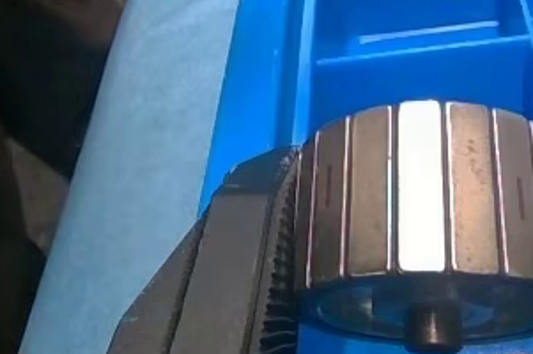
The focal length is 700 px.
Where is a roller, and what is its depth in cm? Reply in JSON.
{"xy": [431, 245], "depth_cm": 7.6}
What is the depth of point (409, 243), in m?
0.076
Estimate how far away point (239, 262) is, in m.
0.070
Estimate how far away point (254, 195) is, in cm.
8.1
